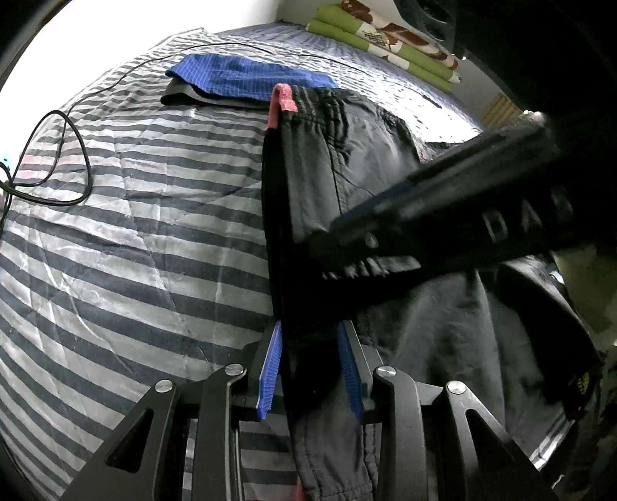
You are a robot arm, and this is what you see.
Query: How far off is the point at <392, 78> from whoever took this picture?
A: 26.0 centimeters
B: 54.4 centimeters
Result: B
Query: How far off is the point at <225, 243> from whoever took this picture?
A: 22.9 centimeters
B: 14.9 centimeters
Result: B
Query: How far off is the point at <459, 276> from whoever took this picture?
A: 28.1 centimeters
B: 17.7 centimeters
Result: B
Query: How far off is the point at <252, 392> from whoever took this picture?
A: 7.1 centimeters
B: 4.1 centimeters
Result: A
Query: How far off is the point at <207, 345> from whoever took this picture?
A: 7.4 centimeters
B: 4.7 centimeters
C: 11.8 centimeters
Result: C
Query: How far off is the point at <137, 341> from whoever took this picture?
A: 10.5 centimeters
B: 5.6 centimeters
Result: A
